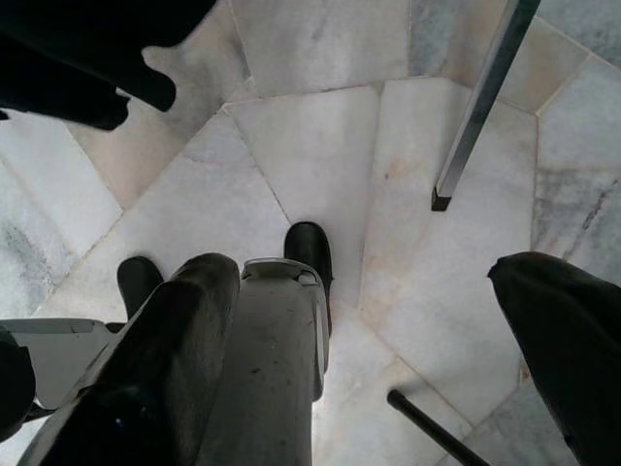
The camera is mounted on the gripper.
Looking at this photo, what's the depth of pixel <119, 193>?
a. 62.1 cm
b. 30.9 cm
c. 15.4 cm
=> a
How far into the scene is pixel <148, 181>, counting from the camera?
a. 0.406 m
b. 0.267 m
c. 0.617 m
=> c
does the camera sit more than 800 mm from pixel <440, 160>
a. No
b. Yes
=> a
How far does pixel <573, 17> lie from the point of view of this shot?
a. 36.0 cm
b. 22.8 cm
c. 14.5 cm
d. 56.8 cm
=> d
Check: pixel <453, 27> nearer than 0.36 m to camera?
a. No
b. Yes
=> a
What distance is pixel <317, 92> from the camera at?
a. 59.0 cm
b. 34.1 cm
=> a
